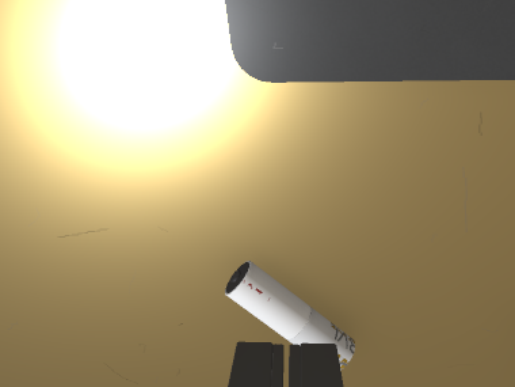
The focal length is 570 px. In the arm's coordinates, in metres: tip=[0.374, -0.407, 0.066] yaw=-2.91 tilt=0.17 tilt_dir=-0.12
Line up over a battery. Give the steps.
Battery: pixel (285, 311)
Going straight down, the gripper lands at: (327, 173)
Error right in the picture ≈ -0.011 m
Error up in the picture ≈ -0.049 m
Picture right, in the arm's axes = (cos(yaw), sin(yaw)) = (cos(-2.91), sin(-2.91)) = (-0.973, -0.230)
Picture up, in the arm's axes = (-sin(yaw), cos(yaw)) = (0.230, -0.973)
Move = error right × picture right + error up × picture up = -0.011 × (-0.973, -0.230) + (-0.049) × (0.230, -0.973) = (-0.001, 0.050) m
New position = tip + move = (0.374, -0.407) + (-0.001, 0.050) = (0.373, -0.357) m
Length of the move = √((-0.001)² + 0.050²) = 0.050 m
Lined up before moving (within 0.02 m)? 0.050 ≥ 0.02, so no
